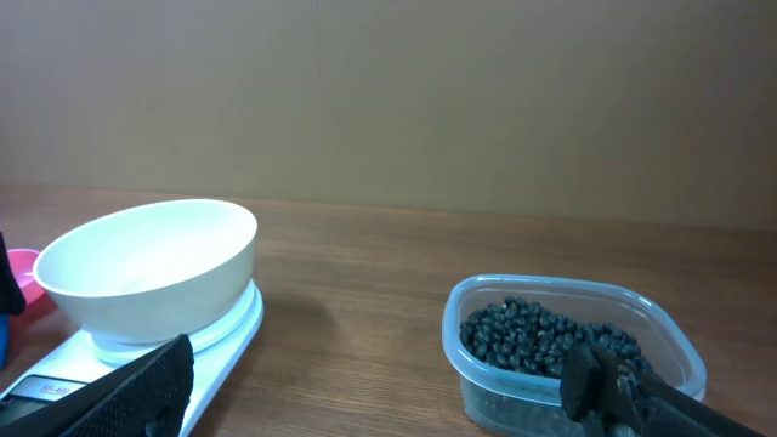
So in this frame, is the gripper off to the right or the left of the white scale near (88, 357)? right
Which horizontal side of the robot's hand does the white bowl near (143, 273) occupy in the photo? left
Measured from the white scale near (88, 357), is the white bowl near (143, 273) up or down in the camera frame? up
